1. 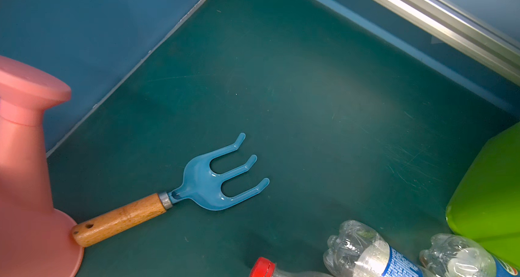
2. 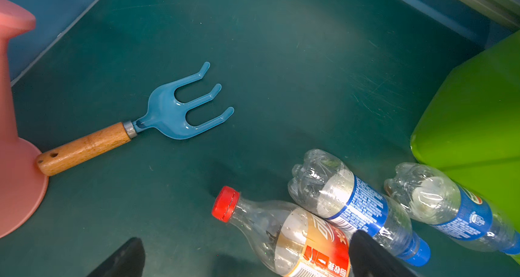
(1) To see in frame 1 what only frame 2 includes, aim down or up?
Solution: Down.
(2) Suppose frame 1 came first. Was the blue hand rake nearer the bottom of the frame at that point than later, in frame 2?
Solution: Yes.
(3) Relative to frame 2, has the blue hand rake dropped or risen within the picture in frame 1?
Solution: Dropped.
